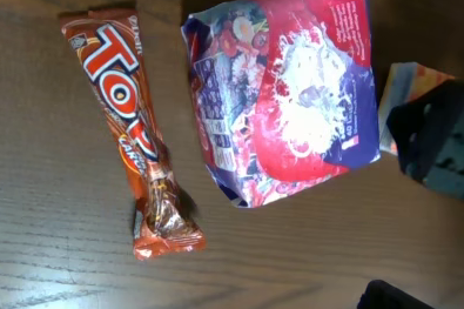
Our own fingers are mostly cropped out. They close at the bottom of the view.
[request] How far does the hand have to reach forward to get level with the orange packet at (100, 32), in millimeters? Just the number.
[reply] 176
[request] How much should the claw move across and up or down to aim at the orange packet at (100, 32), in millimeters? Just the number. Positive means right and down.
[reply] (-46, -43)
